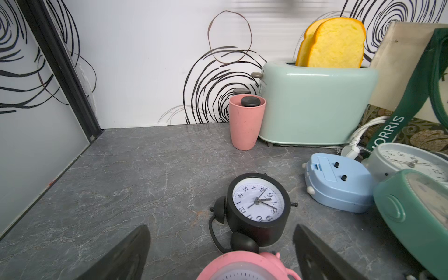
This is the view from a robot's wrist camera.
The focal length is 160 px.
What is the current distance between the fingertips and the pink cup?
239 millimeters

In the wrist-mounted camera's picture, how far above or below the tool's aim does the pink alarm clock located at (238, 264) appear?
90 millimeters down

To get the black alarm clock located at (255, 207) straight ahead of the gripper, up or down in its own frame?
down

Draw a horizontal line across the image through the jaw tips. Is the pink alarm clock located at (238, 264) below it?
yes

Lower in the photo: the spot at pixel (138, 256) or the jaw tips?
the spot at pixel (138, 256)

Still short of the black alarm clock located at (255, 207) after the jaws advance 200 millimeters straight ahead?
no

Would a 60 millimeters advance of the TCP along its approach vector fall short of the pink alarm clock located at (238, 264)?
no

